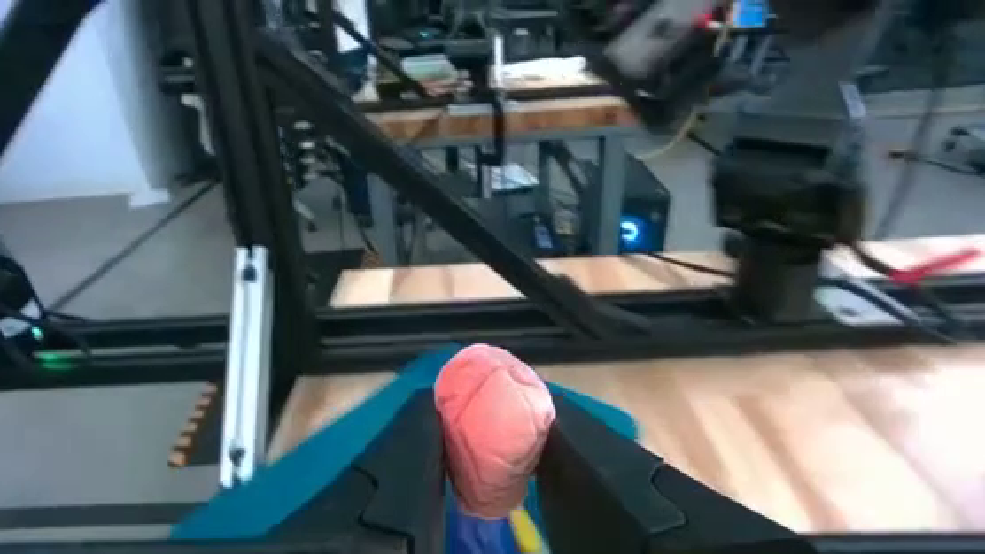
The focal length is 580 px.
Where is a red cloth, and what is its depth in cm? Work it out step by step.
Pixel: (491, 392)
Opposite edges: (483, 345), (514, 507)
Span in the image = √((514 − 483)² + (507 − 345)²) = 165 px
Real span ≈ 2.7 cm
Distance from the camera = focal length × real span ÷ span in the image = 580 × 2.7 ÷ 165 = 9.5 cm
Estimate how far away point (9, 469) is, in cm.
158.0
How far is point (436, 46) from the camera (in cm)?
132.6
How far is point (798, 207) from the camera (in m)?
0.359
